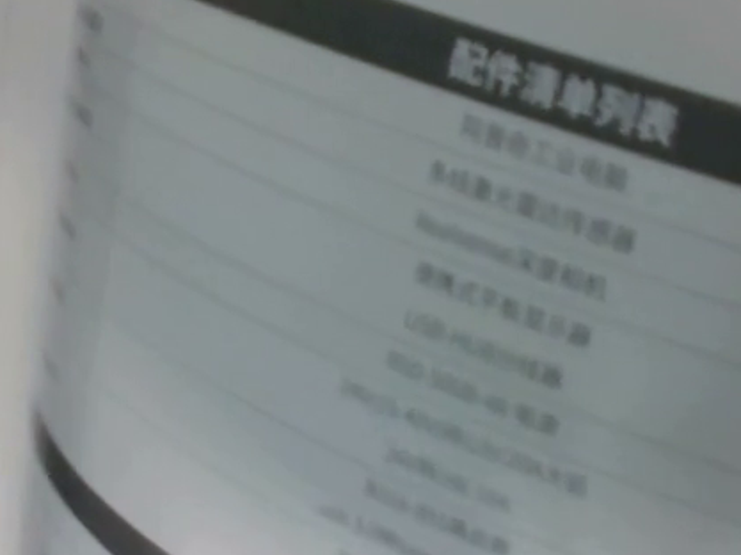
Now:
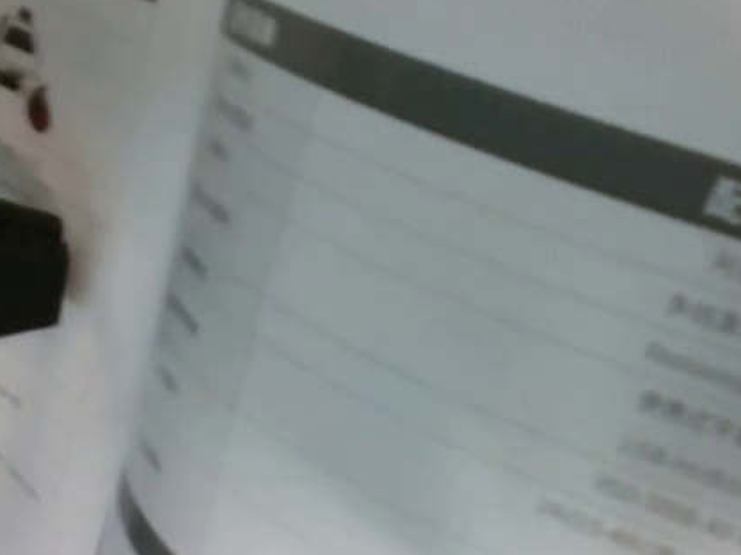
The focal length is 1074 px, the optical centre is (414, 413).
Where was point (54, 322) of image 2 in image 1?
moved
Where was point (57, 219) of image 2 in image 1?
moved
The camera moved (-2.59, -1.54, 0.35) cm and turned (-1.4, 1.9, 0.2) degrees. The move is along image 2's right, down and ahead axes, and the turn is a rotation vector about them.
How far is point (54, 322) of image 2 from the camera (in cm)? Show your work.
Same point in image 1: it moved, so can't triangulate
Estimated depth ≈ 22.5 cm
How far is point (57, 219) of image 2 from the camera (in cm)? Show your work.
Same point in image 1: it moved, so can't triangulate
Estimated depth ≈ 21.9 cm
